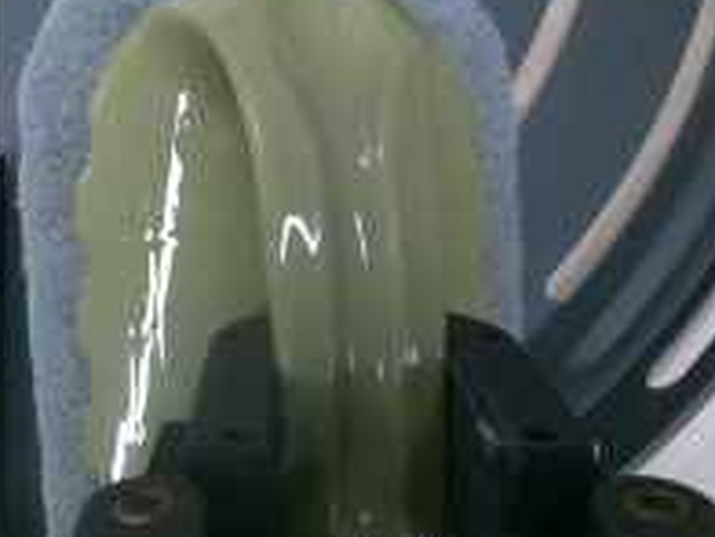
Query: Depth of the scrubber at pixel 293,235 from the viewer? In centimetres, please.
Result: About 9.1 cm
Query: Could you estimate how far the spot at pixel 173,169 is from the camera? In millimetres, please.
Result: About 98 mm
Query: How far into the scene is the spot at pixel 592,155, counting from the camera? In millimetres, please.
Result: About 223 mm
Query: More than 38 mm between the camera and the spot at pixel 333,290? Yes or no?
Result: Yes
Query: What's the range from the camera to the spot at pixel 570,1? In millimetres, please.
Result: About 221 mm
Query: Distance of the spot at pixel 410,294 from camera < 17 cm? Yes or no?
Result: Yes
